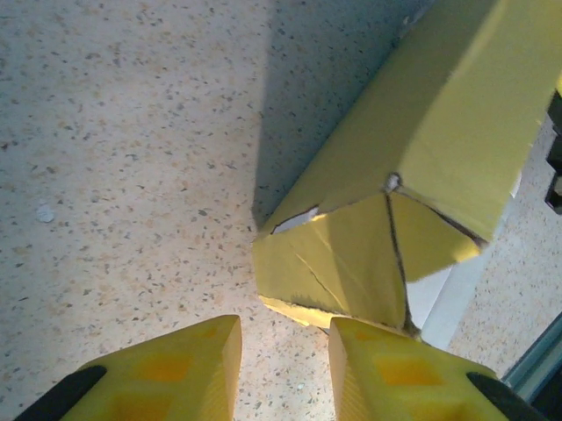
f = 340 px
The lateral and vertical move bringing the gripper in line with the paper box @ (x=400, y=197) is 2.6 centimeters right and 4.0 centimeters up.
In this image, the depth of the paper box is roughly 7.7 centimeters.
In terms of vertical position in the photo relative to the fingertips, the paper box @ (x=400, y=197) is further up.
